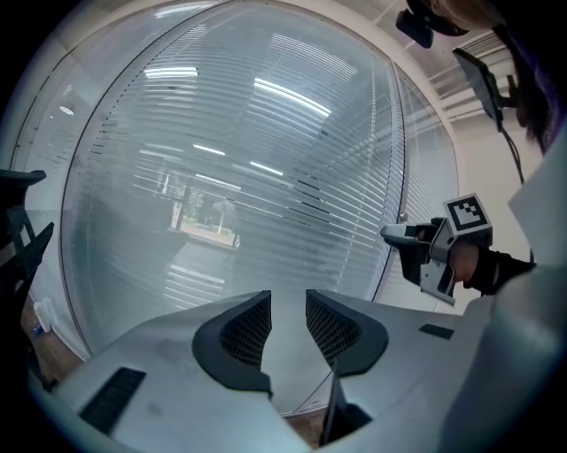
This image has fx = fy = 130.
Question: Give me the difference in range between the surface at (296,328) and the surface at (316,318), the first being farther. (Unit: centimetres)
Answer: 22

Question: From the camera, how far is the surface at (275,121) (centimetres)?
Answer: 26

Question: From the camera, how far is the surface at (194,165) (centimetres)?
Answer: 23

